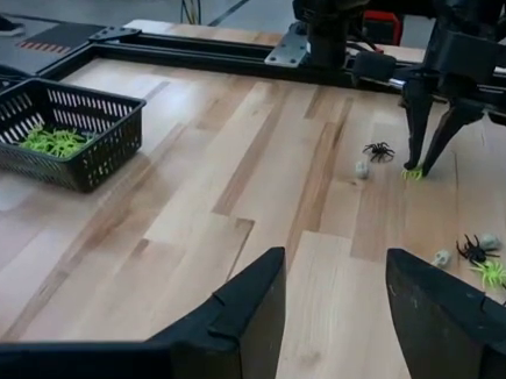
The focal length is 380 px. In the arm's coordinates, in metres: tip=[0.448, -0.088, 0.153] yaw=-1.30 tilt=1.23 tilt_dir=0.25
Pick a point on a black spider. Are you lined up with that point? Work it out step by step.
Black spider: pixel (379, 151)
Going straight down, the gripper lands: below the picture
Offset right in the picture ≈ 0.079 m
Offset up in the picture ≈ 0.282 m
Picture right, in the arm's axes = (cos(yaw), sin(yaw)) = (cos(-1.30), sin(-1.30)) = (0.267, -0.964)
Picture up, in the arm's axes = (-sin(yaw), cos(yaw)) = (0.964, 0.267)
Move = offset right × picture right + offset up × picture up = 0.079 × (0.267, -0.964) + 0.282 × (0.964, 0.267) = (0.293, -0.001) m
New position = tip + move = (0.448, -0.088) + (0.293, -0.001) = (0.741, -0.089) m
Distance to move = √(0.293² + (-0.001)²) = 0.293 m
Lined up (within 0.02 m)? 0.293 ≥ 0.02, so no
